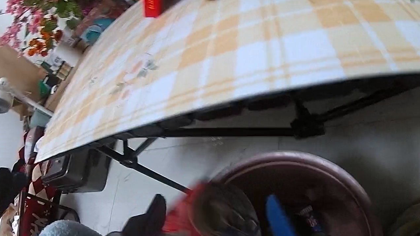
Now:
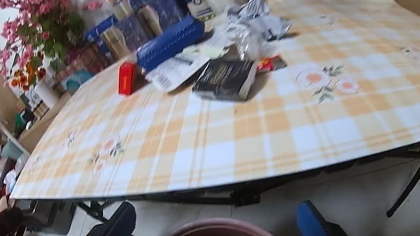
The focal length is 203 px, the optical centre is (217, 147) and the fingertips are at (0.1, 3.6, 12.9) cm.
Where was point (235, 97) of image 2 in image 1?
out of view
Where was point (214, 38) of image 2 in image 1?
out of view
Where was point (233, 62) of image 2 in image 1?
out of view
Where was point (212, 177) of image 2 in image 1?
[307, 72]
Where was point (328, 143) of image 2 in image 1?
out of view
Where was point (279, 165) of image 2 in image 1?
[400, 59]
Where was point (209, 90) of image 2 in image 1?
out of view
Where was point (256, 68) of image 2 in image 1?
out of view
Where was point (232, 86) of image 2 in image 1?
out of view
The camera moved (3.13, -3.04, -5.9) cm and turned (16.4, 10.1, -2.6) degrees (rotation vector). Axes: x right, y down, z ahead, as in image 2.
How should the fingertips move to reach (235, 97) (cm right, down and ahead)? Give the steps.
Match in image 1: out of view, so can't triangulate
Estimated depth ≈ 19.8 cm
Right of the camera ≈ 1.9 cm
Down from the camera ≈ -5.1 cm
From the fingertips = (right, down, depth) - fingertips = (1.9, -5.1, 19.8) - (0.1, 3.6, 12.9) = (1.8, -8.7, 6.9) cm
Between the fingers? no
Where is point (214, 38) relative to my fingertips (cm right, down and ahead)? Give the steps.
Match in image 1: out of view, so can't triangulate
Estimated depth ≈ 29.3 cm
Right of the camera ≈ -0.4 cm
Down from the camera ≈ -17.5 cm
From the fingertips = (right, down, depth) - fingertips = (-0.4, -17.5, 29.3) - (0.1, 3.6, 12.9) = (-0.5, -21.1, 16.4) cm
Between the fingers? no
